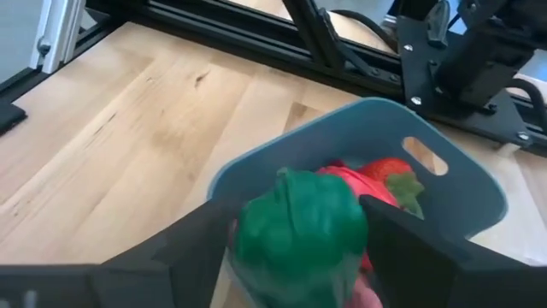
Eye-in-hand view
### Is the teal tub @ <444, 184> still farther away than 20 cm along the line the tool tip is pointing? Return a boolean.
False

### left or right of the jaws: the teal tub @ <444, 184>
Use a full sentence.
From the hand's current position, the teal tub @ <444, 184> is to the right.

